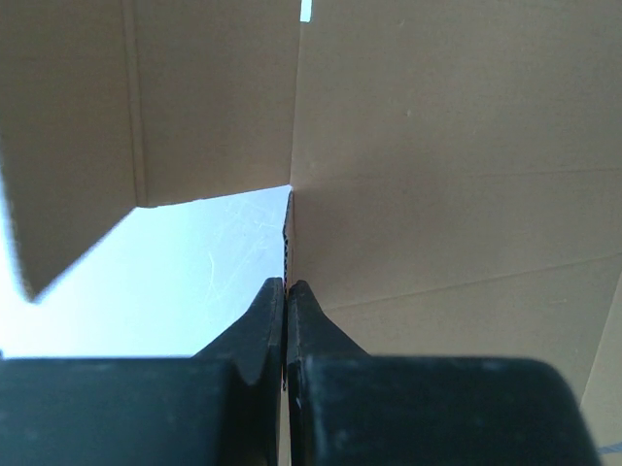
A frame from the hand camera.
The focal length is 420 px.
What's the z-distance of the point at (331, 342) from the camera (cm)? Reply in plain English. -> In camera coordinates, the point at (331, 342) has a depth of 8.9 cm.
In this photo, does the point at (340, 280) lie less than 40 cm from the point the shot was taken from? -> Yes.
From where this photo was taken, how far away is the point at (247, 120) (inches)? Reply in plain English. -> The point at (247, 120) has a depth from the camera of 5.8 in.
